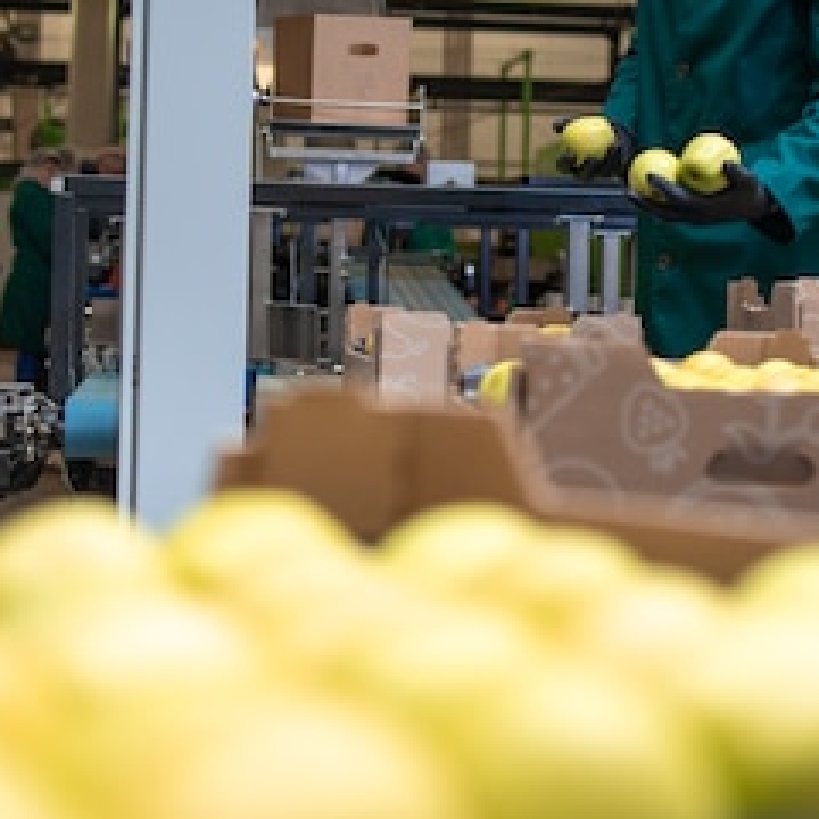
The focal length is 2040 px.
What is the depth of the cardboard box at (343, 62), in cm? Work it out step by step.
Opposite edges: (273, 67), (411, 67)
Actual size ≈ 27.0 cm
Size in the image = 411 - 273 = 138 px
Depth = focal length · actual size / size in the image = 2040 · 27.0 / 138 = 399.1 cm
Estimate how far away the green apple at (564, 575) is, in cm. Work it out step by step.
Opposite edges: (611, 536), (538, 624)
Actual size ≈ 4.3 cm
Size in the image = √((611 - 538)² + (624 - 536)²) = 114 px
Depth = focal length · actual size / size in the image = 2040 · 4.3 / 114 = 76.9 cm
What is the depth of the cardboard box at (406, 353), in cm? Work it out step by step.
Opposite edges: (343, 354), (454, 354)
Actual size ≈ 10.6 cm
Size in the image = 454 - 343 = 111 px
Depth = focal length · actual size / size in the image = 2040 · 10.6 / 111 = 194.8 cm
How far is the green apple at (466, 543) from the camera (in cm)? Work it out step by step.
Opposite edges: (379, 544), (521, 557)
Actual size ≈ 5.8 cm
Size in the image = √((521 - 379)² + (557 - 544)²) = 143 px
Depth = focal length · actual size / size in the image = 2040 · 5.8 / 143 = 82.7 cm
